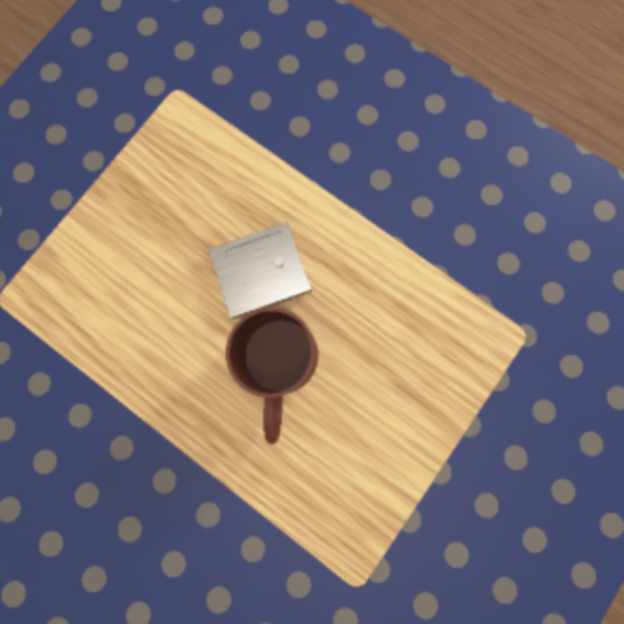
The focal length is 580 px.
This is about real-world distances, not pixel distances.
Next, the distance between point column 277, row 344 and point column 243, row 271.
around 7.1 cm
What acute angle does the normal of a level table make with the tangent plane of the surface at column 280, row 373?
around 90°
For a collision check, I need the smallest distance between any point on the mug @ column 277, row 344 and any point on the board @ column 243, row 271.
around 1.1 cm
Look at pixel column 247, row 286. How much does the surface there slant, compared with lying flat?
around 0°
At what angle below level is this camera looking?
around 83°
